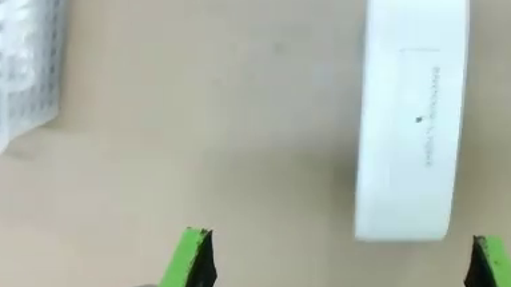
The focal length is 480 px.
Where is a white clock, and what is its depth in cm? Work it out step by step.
Location: (412, 106)
Endpoints: (362, 107), (463, 112)
Span in the image = sqrt((463 - 362)**2 + (112 - 107)**2) = 101 px
Physical span ~ 5.1 cm
Distance from the camera = focal length * physical span / span in the image = 480 * 5.1 / 101 = 24.2 cm
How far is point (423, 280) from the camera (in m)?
0.307
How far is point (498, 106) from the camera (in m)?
0.288
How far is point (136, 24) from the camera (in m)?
0.305
